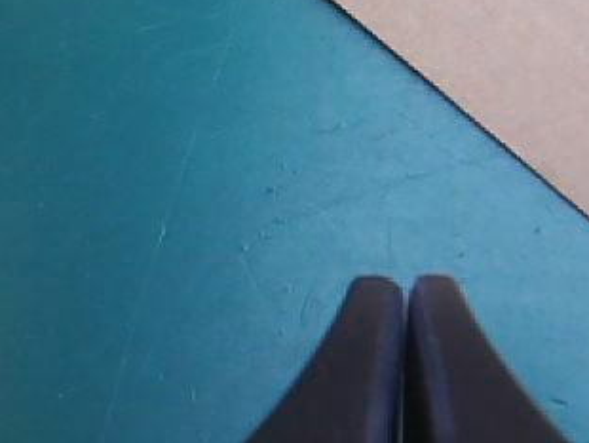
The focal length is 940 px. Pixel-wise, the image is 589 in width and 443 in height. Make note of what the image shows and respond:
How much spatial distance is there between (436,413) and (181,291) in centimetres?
14.6

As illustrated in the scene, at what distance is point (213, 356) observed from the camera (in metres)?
0.227

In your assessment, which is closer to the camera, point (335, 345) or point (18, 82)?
point (335, 345)

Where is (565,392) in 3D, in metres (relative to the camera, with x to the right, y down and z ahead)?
(0.061, 0.038, 0.212)

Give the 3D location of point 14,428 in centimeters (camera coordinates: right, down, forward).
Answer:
(-6.3, 4.6, 23.2)

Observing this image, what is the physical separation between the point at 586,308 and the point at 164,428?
0.100 meters

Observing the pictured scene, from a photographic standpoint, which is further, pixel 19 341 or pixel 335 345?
pixel 19 341

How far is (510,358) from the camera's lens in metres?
0.216

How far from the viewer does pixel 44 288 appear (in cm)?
23.5

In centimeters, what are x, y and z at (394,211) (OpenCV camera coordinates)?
(2.4, -0.2, 22.5)

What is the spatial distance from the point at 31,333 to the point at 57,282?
0.043 feet

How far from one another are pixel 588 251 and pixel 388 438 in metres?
0.140

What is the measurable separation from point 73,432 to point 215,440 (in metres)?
0.033

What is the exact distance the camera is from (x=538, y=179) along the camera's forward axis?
22.1cm

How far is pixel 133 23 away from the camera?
245 millimetres

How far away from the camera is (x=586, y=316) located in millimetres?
214

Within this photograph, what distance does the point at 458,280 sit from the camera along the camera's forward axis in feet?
0.723

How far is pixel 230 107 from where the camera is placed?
237 mm

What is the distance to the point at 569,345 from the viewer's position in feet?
0.700

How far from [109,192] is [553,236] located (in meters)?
0.108

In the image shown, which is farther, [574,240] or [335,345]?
[574,240]
